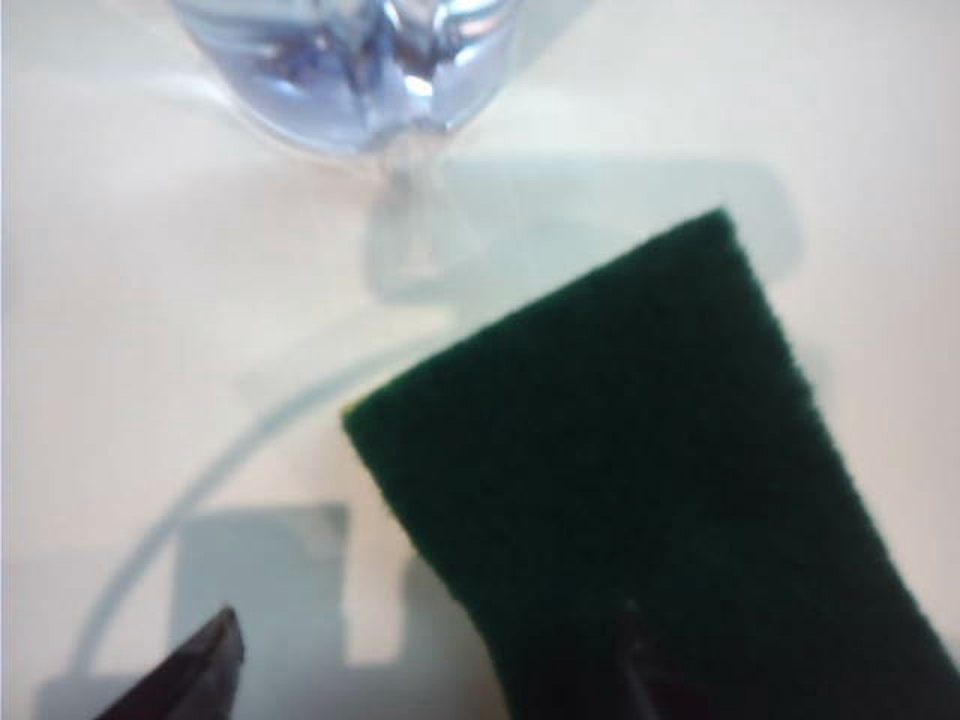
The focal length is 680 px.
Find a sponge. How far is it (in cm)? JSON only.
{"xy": [621, 450], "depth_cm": 10.5}
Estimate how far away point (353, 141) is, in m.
0.13
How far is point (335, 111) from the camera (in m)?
0.12
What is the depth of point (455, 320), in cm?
13.1
